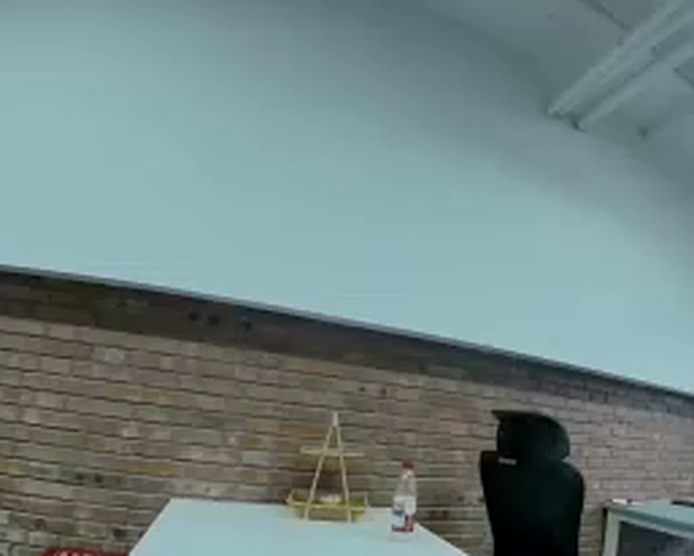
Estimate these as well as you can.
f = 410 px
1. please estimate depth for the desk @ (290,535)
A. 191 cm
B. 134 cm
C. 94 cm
C
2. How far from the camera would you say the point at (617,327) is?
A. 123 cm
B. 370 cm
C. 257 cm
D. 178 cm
D
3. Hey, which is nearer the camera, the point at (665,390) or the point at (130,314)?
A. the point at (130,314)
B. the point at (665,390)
A
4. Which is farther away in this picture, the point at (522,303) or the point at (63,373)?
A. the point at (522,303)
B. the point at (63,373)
A
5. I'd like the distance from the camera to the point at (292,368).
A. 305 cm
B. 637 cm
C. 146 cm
C
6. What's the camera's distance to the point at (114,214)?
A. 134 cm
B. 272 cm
A
